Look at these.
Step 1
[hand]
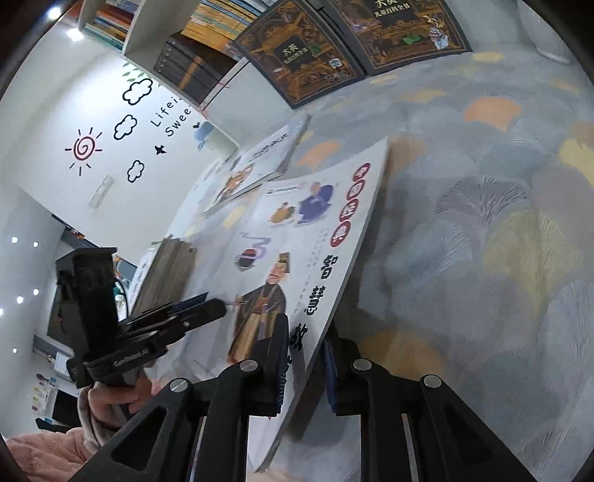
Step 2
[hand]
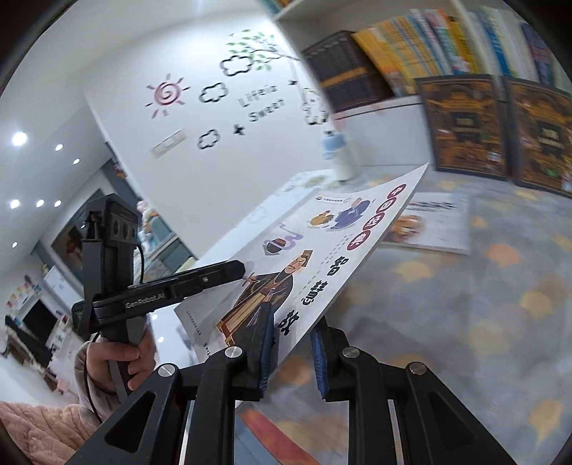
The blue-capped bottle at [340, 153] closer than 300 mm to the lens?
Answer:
nope
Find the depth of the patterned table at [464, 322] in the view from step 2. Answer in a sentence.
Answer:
Along the camera's viewing axis, the patterned table at [464, 322] in the view from step 2 is 176 mm out.
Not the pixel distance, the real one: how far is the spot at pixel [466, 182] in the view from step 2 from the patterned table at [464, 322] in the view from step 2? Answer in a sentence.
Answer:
The distance of the spot at pixel [466, 182] in the view from step 2 from the patterned table at [464, 322] in the view from step 2 is about 338 mm.
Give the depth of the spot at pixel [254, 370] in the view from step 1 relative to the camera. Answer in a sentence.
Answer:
The spot at pixel [254, 370] in the view from step 1 is at a depth of 76 mm.
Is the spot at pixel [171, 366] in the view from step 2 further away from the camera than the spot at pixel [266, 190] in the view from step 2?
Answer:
nope
